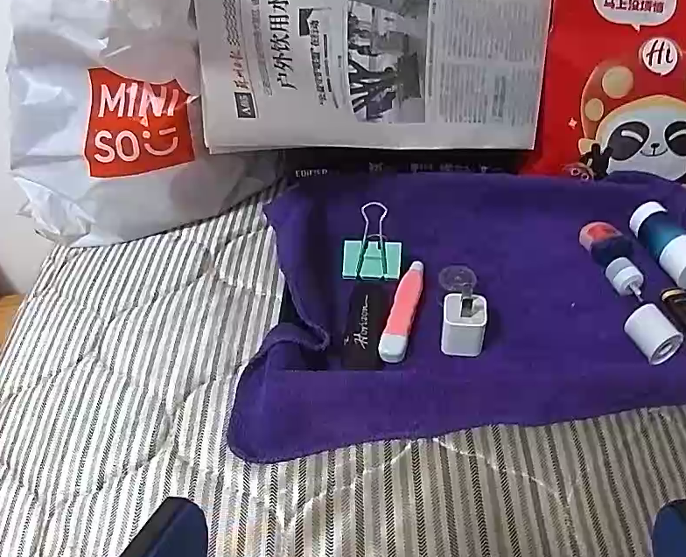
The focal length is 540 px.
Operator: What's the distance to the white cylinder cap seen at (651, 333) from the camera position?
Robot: The z-distance from the camera to the white cylinder cap seen at (651, 333) is 30.3 cm.
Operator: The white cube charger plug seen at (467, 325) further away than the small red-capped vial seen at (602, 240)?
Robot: No.
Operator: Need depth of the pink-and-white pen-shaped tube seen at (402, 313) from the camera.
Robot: The range from the camera to the pink-and-white pen-shaped tube seen at (402, 313) is 34.4 cm.
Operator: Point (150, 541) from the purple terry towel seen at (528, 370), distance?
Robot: The actual distance between point (150, 541) and the purple terry towel seen at (528, 370) is close to 23.6 cm.
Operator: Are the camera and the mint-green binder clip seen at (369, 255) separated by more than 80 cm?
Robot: No.
